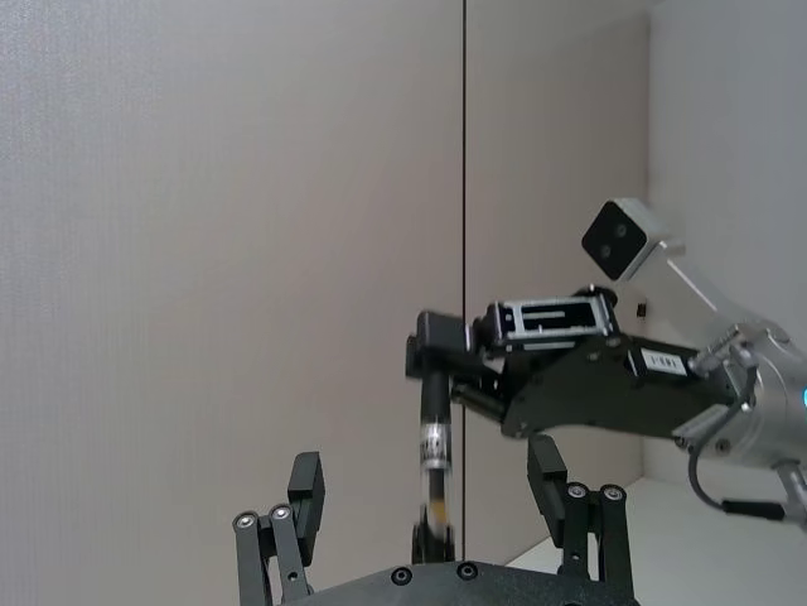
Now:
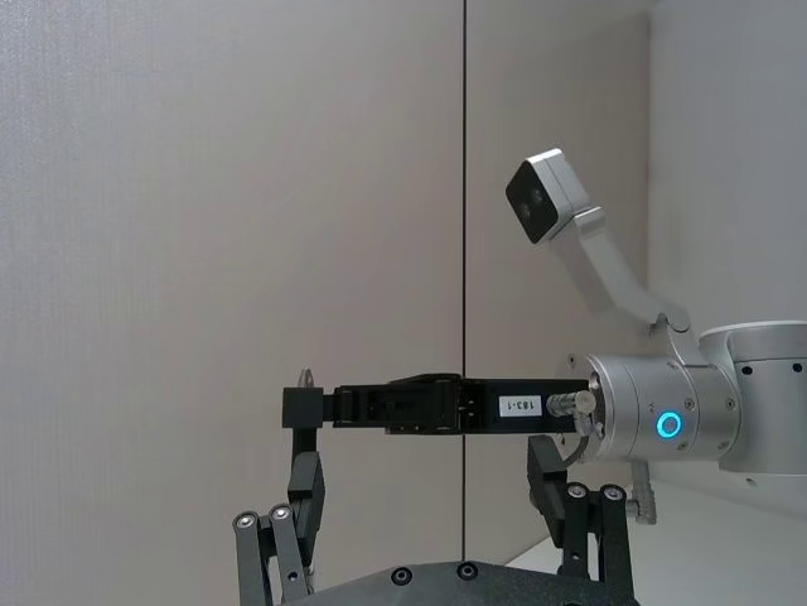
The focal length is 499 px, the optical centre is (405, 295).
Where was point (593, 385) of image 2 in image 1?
moved
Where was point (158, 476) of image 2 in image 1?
[158, 477]
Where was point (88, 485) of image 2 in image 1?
[89, 486]
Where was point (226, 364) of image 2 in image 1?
[226, 364]
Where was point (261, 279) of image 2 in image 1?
[261, 280]
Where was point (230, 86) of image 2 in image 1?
[230, 87]
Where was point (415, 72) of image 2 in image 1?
[415, 72]
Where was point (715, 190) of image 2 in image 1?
[717, 189]
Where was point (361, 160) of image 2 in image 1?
[361, 161]
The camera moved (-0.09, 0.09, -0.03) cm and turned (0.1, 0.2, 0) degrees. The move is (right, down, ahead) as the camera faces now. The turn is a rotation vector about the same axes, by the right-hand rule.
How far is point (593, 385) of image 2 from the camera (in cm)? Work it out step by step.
Same point in image 1: it moved, so can't triangulate
Depth by eye ≈ 23.8 cm
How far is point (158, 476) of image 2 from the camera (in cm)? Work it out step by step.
Same point in image 1: (158, 477)
Lens distortion: small
Corrected for the turn = (158, 477) rotated by (-0.1, -0.2, 0) degrees = (156, 478)
Disparity in x = 156 - 158 = -2 px, too small to triangulate
Depth by eye ≈ 27.8 cm
